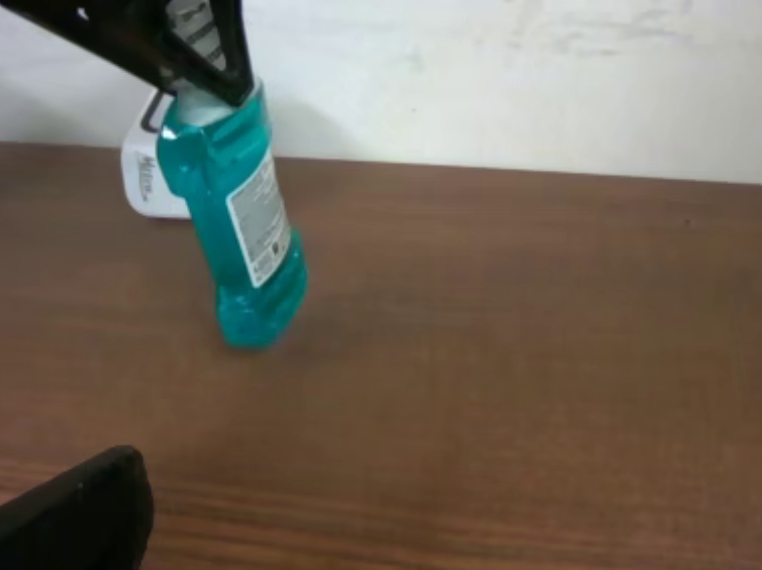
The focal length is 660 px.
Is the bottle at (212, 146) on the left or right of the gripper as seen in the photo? Left.
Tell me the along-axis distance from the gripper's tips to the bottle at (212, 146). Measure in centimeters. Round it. Roughly 20 centimetres.
